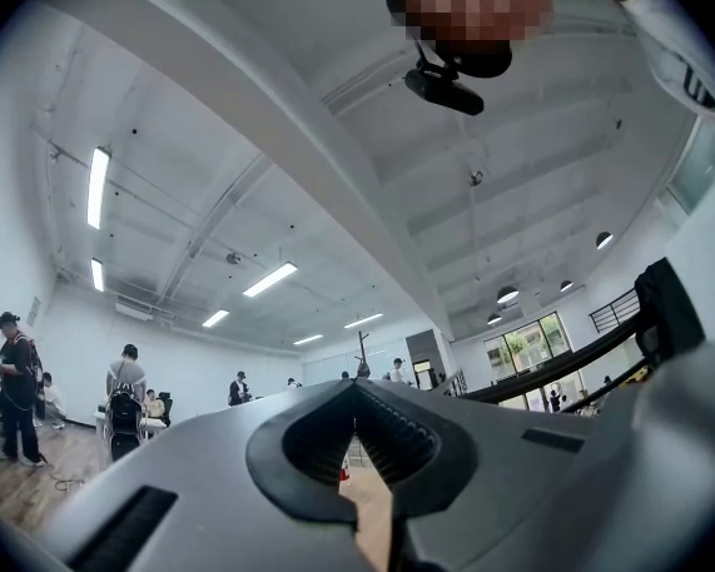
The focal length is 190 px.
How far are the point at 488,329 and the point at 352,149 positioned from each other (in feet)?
26.284

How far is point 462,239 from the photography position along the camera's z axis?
4.153 m

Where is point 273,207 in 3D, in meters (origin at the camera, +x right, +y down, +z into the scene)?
(-1.250, -1.189, 2.575)

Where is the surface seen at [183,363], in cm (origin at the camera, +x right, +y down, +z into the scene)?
(-502.0, 222.8, 402.8)

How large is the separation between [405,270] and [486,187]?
2.670 m

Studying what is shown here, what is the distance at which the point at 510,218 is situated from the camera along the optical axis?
366.3 cm

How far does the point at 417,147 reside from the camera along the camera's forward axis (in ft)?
7.211

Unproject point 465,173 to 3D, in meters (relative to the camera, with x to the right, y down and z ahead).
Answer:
(1.780, -1.869, 2.631)

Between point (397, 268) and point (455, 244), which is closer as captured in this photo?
point (397, 268)

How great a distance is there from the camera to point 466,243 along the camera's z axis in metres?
4.292

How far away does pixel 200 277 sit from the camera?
3.479 metres

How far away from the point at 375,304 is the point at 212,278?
480.9 centimetres

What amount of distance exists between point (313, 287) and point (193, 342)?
4184mm

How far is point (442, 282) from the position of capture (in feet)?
18.572

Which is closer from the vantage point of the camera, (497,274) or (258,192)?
(258,192)

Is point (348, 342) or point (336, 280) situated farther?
point (348, 342)

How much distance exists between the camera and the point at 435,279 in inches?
215.98

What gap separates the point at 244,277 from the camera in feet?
12.643

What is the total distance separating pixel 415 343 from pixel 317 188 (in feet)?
18.510

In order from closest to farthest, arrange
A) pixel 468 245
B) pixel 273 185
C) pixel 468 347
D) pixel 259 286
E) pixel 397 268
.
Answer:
pixel 397 268, pixel 273 185, pixel 259 286, pixel 468 245, pixel 468 347

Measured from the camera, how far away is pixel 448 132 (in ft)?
6.619

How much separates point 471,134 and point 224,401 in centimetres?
845.8

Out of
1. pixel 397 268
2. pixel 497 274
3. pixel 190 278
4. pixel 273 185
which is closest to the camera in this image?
pixel 397 268
